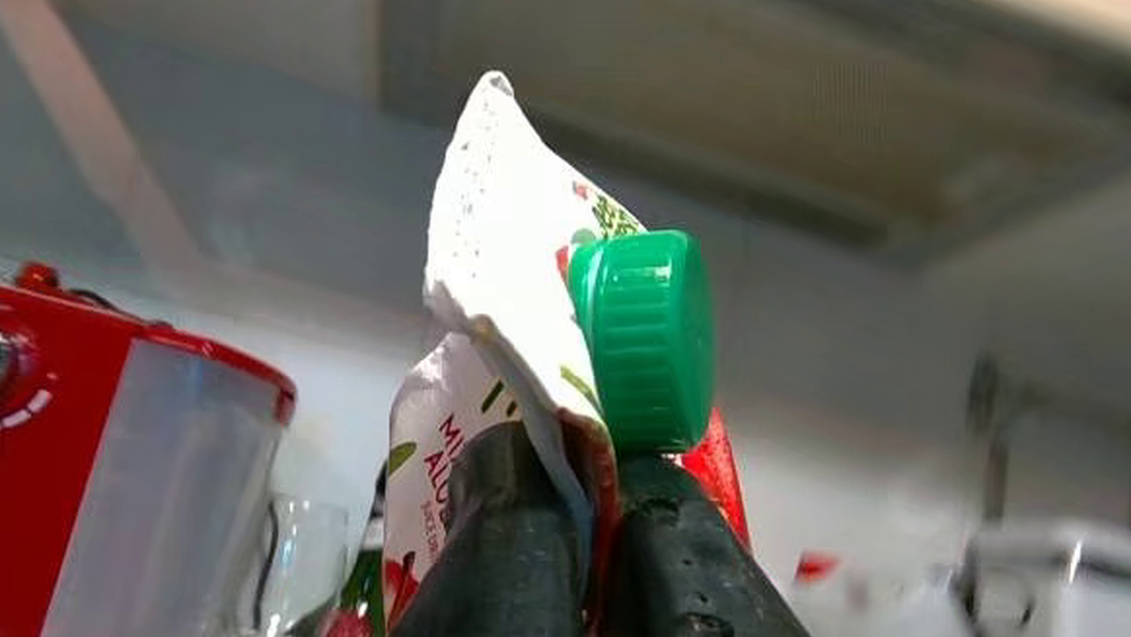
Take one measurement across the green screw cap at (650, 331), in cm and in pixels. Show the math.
Physical size: about 2.7 cm
Endpoints: (627, 234), (679, 452)
Size in the image = sqrt((679 - 627)^2 + (452 - 234)^2) = 224 px
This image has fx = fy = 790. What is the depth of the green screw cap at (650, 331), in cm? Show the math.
Depth = focal length * physical size / size in the image = 790 * 2.7 / 224 = 9.5 cm
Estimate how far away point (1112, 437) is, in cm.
84.1
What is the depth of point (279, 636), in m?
0.54
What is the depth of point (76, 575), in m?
0.44
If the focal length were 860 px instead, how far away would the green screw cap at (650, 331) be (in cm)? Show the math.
Depth = focal length * physical size / size in the image = 860 * 2.7 / 224 = 10.4 cm
